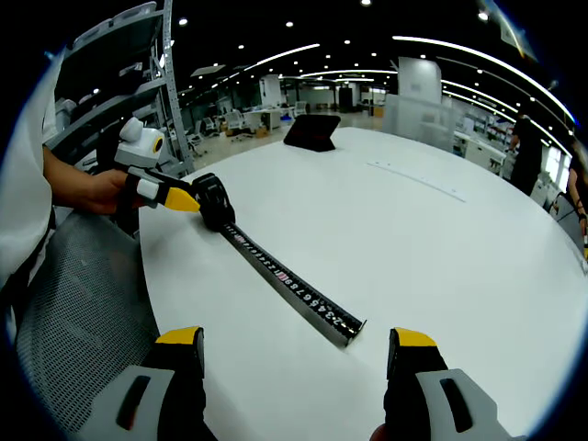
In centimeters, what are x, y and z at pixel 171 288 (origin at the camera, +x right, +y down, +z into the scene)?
(-16.8, 7.4, 21.5)

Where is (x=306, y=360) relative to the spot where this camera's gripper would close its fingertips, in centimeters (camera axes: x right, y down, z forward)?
(0.4, 4.8, 1.7)

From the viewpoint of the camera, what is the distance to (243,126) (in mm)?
4298

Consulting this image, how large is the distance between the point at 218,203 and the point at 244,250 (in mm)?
95

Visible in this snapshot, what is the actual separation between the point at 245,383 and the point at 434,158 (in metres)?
0.773

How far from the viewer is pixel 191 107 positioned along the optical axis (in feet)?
14.471

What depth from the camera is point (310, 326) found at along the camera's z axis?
0.170 m

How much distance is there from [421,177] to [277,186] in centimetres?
35.2

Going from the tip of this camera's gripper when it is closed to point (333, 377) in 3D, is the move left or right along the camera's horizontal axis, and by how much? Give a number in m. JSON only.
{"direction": "right", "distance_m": 0.027}

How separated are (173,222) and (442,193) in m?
0.586

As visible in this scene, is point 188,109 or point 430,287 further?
point 188,109

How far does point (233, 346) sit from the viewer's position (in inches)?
6.09

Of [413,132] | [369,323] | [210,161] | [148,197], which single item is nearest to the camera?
[369,323]

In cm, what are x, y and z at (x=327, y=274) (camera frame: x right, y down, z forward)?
(3.5, 4.6, 21.5)

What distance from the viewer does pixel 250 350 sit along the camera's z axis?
15.2 centimetres

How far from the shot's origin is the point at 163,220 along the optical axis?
368 mm

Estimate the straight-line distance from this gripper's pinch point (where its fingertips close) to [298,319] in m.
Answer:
0.057

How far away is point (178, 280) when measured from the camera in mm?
225

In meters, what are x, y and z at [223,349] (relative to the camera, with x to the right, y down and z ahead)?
(-0.070, 0.110, 0.152)

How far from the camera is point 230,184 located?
455mm

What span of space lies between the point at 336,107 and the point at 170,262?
662.6 centimetres

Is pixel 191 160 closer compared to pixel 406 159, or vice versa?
pixel 406 159

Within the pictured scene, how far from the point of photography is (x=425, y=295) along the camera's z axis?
0.174m

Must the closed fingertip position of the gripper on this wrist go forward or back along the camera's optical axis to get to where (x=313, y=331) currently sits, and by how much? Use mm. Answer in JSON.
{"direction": "forward", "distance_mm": 40}

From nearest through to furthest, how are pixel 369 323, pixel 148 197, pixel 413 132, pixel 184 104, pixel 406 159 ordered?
pixel 369 323 < pixel 148 197 < pixel 406 159 < pixel 413 132 < pixel 184 104

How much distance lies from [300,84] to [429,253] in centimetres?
695.1

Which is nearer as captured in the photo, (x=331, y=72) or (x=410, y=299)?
(x=410, y=299)
